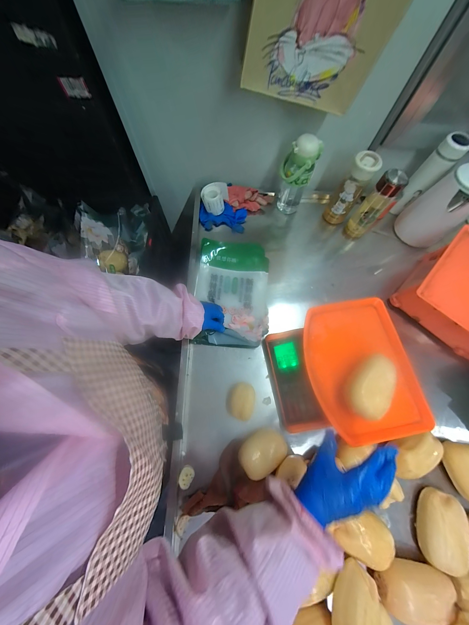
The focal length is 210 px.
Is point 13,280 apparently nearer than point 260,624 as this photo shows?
Yes

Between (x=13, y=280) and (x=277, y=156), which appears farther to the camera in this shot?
(x=277, y=156)

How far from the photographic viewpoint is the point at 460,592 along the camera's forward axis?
40.0 centimetres

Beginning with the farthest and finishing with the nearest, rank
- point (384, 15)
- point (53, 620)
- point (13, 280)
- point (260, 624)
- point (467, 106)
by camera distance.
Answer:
point (467, 106)
point (384, 15)
point (260, 624)
point (13, 280)
point (53, 620)

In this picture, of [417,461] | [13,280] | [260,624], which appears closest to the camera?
[13,280]

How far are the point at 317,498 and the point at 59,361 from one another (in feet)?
1.267

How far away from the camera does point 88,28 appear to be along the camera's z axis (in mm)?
474

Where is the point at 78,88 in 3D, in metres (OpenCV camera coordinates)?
(-0.365, -0.523, 0.494)

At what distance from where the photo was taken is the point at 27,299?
0.205m

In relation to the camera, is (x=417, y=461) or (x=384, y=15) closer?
(x=384, y=15)

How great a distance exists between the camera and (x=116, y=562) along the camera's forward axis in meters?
0.195

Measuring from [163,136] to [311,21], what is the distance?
2.289 ft

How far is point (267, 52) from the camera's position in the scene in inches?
16.20

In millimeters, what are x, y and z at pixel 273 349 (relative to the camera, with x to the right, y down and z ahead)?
(102, 97, 551)

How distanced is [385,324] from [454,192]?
0.395m

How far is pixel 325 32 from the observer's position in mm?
389

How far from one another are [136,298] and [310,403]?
17.10 inches

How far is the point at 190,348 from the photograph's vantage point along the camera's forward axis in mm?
579

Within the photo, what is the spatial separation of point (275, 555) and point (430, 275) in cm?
64.5

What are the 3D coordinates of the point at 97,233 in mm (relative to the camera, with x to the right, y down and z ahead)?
(-426, -245, 660)

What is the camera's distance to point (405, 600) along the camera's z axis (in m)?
0.383

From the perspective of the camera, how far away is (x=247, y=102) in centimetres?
49.8

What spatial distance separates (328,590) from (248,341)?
1.583ft
